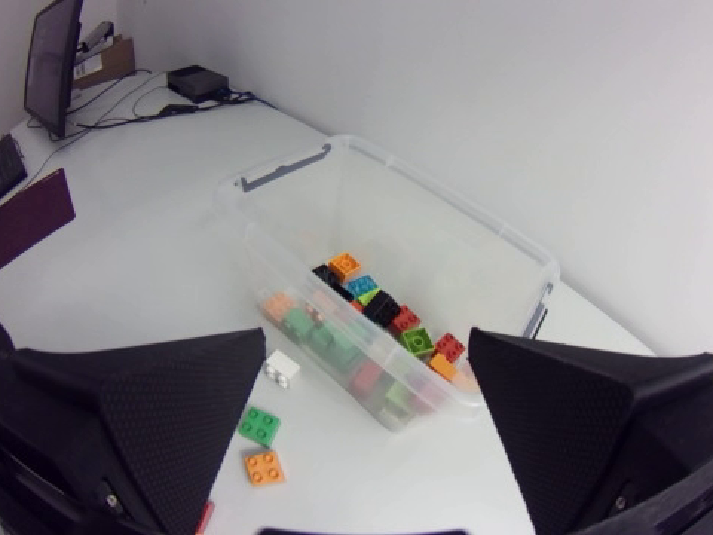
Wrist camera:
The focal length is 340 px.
Depth estimate for the container @ [400, 187], please. I need it in mm. Leave out the unit.
358
I want to know how far point [248, 128] is from the camera. I need it in mm. Leave out the unit.
725
How far away from the viewer does point [487, 116] sit in mm? Leave out the unit.
487
Give me the depth of point [392, 488]. I need it in mm. Leave out the unit.
286
Between point [112, 339] and the container @ [400, 187], what's the distance in mm? Leave out the unit.
399
